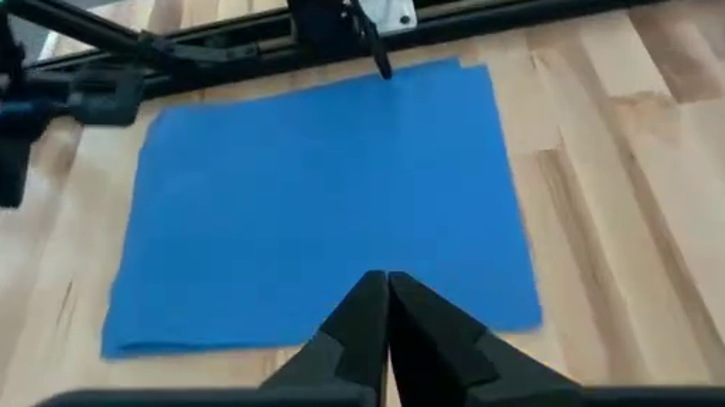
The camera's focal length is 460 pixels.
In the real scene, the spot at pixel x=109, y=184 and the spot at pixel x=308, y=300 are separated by 23.4 cm, point to point.
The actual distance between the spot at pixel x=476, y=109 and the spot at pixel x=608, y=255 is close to 15.6 cm.
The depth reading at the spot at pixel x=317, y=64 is 44.9 cm.
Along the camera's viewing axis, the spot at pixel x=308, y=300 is 32.2 cm out.
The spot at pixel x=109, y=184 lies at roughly 41.5 cm from the camera.
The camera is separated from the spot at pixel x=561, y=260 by 30.8 cm.
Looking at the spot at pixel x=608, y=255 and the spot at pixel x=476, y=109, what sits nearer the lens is the spot at pixel x=608, y=255.
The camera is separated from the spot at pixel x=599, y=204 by 32.5 cm.
